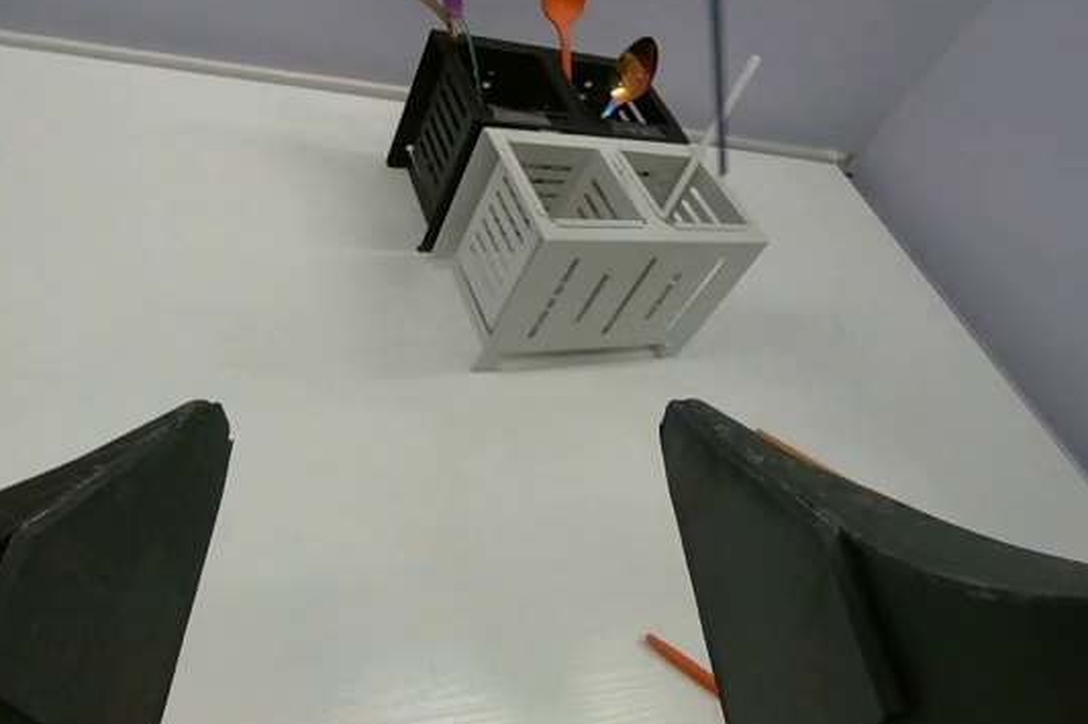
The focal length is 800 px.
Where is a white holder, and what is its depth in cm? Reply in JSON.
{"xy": [572, 243], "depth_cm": 48.3}
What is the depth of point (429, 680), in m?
0.413
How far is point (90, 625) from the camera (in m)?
0.097
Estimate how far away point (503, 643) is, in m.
0.439
